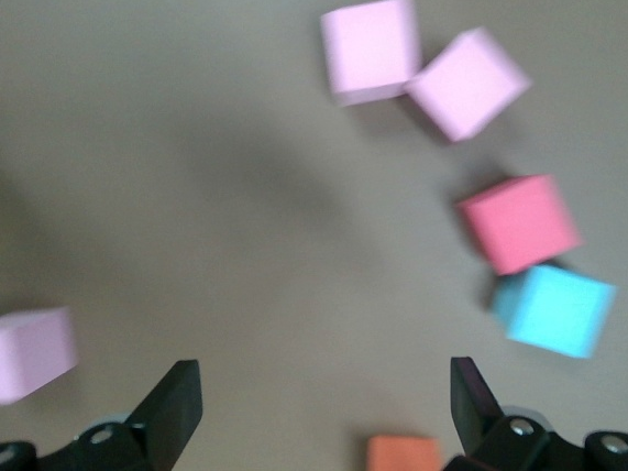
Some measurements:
Approach-axis distance from fingertips to the orange block at (404, 453), please. No need to be exact.
=> About 19 centimetres, forward only.
what's the side-to-side gap from the fingers to the orange block at (404, 453)
No need to be exact.
=> For the orange block at (404, 453): 6 centimetres right.
Give the up/down error between the gripper's forward axis and the orange block at (404, 453), measured in the wrist camera view. No need to be exact.
=> Estimate: 18 centimetres down.
